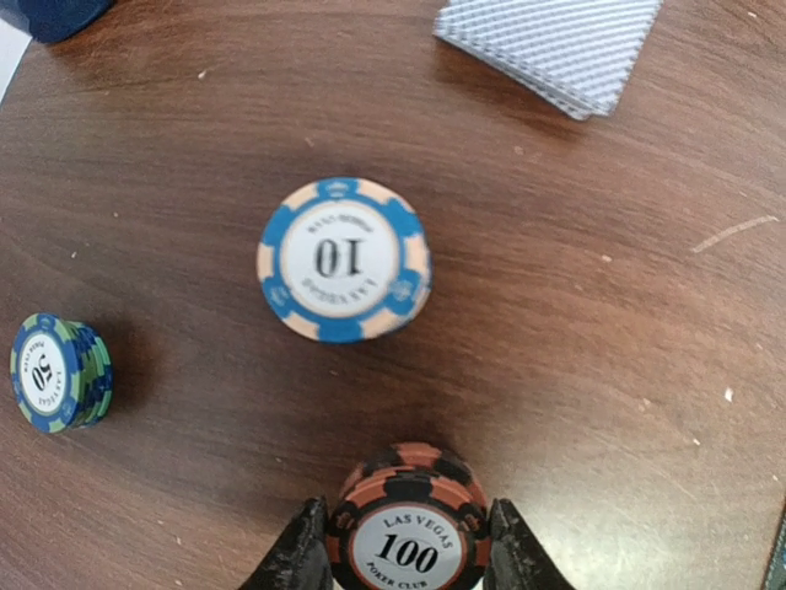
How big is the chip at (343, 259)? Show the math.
Physical size ≈ 4.1 cm
Edges: (259, 281), (425, 239)
Apparent size = √((425 − 259)² + (281 − 239)²) = 171 px
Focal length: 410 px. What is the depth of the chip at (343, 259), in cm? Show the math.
Distance from the camera = focal length × physical size ÷ apparent size = 410 × 4.1 ÷ 171 = 9.8 cm
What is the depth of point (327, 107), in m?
0.13
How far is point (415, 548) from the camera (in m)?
0.08
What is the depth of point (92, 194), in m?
0.13
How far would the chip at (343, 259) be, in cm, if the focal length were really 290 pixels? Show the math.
Distance from the camera = focal length × physical size ÷ apparent size = 290 × 4.1 ÷ 171 = 7.0 cm
